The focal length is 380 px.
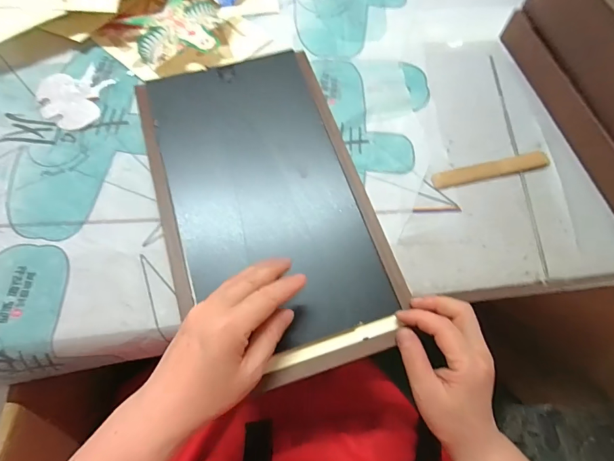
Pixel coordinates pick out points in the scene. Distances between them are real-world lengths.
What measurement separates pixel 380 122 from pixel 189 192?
0.251 meters

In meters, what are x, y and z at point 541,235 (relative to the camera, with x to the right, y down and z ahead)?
(0.259, 0.006, 0.423)

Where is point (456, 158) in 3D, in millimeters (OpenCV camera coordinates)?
(179, -87, 461)

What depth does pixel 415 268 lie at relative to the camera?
40.4cm

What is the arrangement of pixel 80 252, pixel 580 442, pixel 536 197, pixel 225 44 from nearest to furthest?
pixel 80 252 → pixel 536 197 → pixel 225 44 → pixel 580 442

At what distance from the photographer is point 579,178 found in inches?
17.82

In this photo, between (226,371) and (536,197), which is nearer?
(226,371)

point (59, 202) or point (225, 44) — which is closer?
point (59, 202)

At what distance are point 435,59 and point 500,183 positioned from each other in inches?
8.10

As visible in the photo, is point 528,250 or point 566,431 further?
point 566,431

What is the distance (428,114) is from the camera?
1.613ft

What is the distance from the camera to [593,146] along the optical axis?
17.59 inches

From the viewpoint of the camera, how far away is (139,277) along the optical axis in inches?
15.28

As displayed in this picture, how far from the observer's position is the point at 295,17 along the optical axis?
0.556 meters

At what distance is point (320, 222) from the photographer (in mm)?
375

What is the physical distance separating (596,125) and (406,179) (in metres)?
0.224

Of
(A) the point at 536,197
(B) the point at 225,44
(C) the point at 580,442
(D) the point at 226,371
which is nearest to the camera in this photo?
(D) the point at 226,371

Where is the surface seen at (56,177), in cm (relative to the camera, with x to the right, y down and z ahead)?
(-28.5, -6.0, 43.8)

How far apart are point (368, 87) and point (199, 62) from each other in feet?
0.735

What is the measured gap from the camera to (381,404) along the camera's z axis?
468 millimetres

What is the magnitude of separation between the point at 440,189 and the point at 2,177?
0.499 metres

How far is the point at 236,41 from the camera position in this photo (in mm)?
529

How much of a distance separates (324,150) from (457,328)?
0.216 metres
